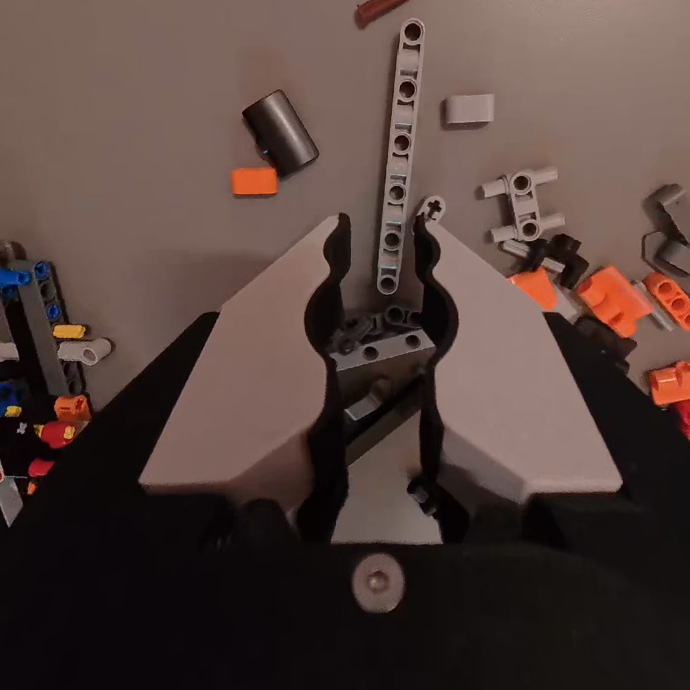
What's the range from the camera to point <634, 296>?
I'd estimate 151 millimeters.
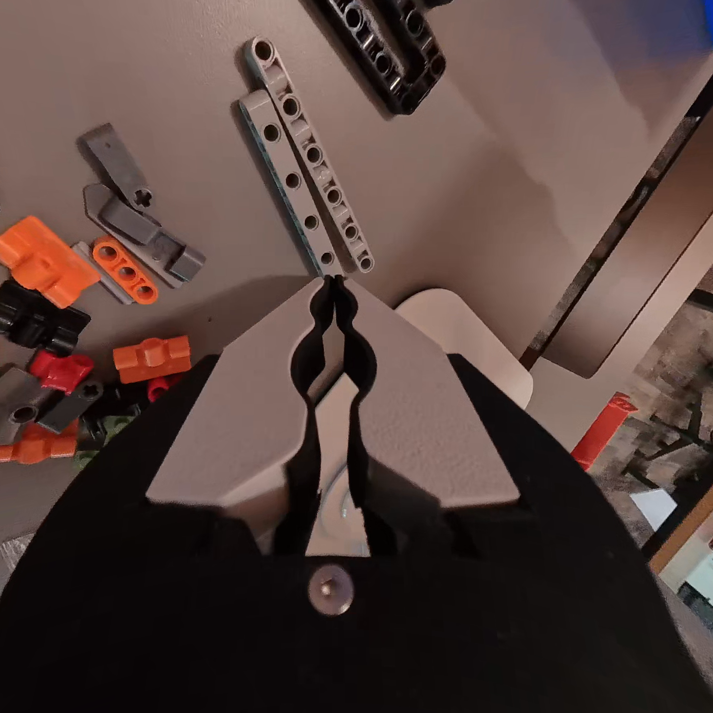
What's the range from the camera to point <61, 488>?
I'd estimate 151 millimeters.
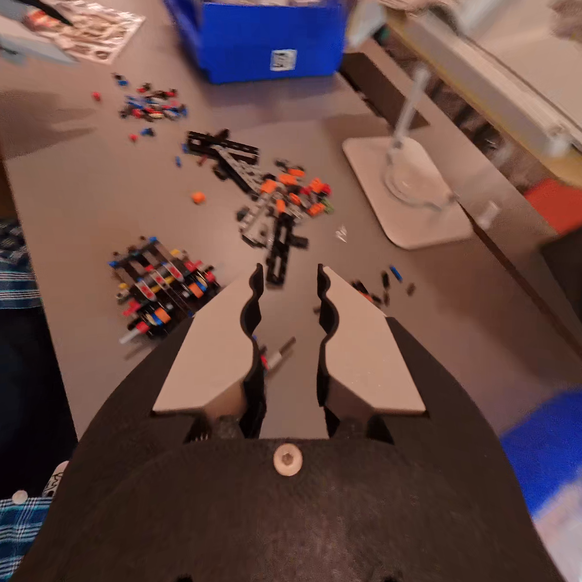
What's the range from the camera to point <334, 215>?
I'd estimate 367 millimeters.
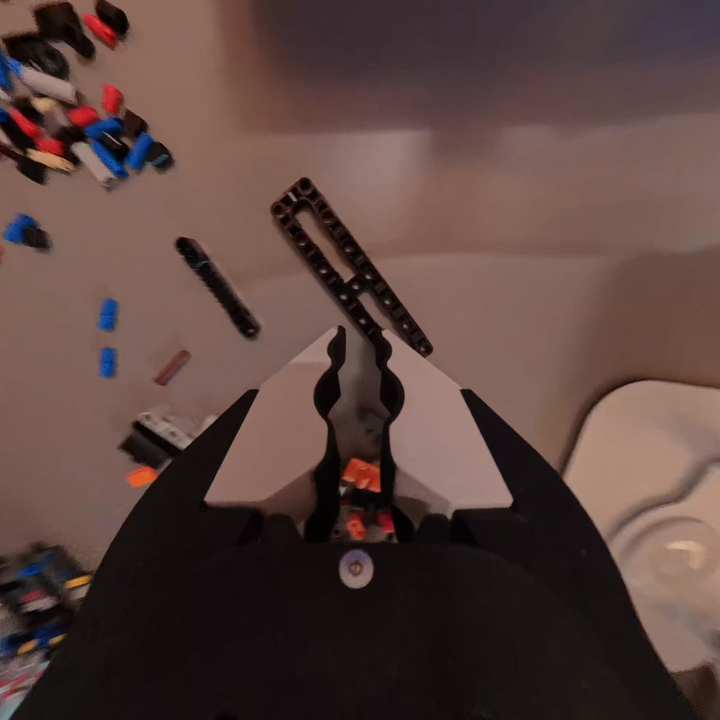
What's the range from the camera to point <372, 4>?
I'd estimate 125 millimeters.
